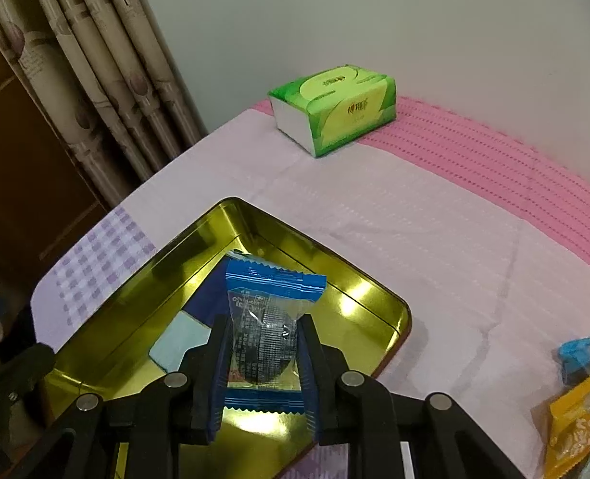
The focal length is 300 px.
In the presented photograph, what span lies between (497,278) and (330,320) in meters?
0.144

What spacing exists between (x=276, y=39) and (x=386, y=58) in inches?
8.93

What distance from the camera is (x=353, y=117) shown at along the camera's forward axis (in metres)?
0.318

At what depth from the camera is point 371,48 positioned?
0.365 metres

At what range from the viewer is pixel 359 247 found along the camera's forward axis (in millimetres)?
245

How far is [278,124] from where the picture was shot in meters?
0.371

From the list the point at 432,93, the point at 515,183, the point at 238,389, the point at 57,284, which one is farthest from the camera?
the point at 432,93

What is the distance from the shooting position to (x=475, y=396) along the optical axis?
5.94 inches

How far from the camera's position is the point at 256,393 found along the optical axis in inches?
4.21

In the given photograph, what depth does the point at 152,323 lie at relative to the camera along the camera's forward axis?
22.9 centimetres

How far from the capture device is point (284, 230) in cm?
21.2

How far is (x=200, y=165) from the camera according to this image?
14.53 inches

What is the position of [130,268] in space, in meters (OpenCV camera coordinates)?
(-0.171, 0.030, 0.275)

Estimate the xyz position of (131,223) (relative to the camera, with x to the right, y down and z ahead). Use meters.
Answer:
(-0.198, -0.021, 0.321)

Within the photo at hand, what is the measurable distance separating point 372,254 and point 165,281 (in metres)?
0.173

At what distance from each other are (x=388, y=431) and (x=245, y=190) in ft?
0.949

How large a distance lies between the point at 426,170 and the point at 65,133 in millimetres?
901

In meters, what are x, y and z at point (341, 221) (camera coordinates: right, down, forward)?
(0.042, -0.016, 0.266)

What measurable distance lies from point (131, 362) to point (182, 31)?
805 millimetres

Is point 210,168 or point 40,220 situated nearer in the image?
point 210,168

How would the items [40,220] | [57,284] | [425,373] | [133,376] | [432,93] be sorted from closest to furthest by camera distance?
[425,373], [133,376], [57,284], [432,93], [40,220]

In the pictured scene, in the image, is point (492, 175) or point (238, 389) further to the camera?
point (492, 175)

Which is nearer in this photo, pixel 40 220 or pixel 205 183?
pixel 205 183
